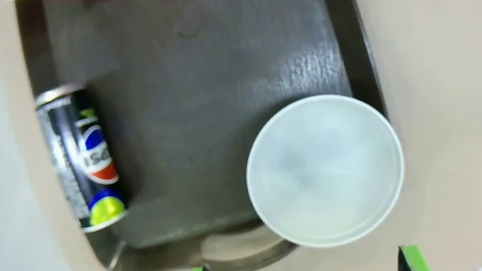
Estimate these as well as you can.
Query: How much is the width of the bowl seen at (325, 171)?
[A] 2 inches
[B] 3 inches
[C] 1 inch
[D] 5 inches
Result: D
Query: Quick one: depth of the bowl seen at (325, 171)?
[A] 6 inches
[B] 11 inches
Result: B
